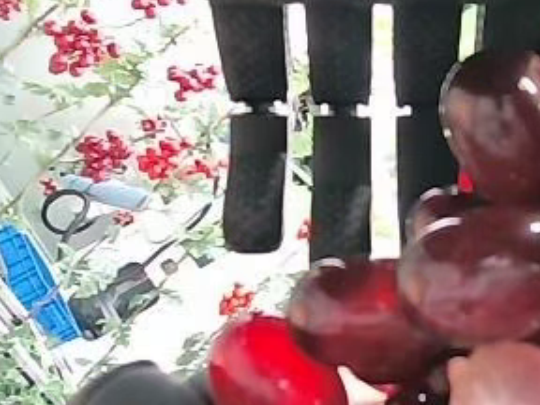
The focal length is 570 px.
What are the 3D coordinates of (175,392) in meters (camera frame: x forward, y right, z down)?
(0.121, -0.018, 0.038)

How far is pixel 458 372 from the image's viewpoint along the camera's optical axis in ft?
0.32

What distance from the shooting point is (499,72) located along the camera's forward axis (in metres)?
0.11

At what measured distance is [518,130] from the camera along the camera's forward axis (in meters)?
0.10

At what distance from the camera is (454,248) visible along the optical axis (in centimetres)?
9.5

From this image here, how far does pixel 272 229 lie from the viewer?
166mm

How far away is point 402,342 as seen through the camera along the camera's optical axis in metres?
0.10

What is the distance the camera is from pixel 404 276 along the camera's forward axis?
10.2 cm

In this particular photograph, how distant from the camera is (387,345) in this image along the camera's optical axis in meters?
0.11

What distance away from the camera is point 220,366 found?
11.8 centimetres
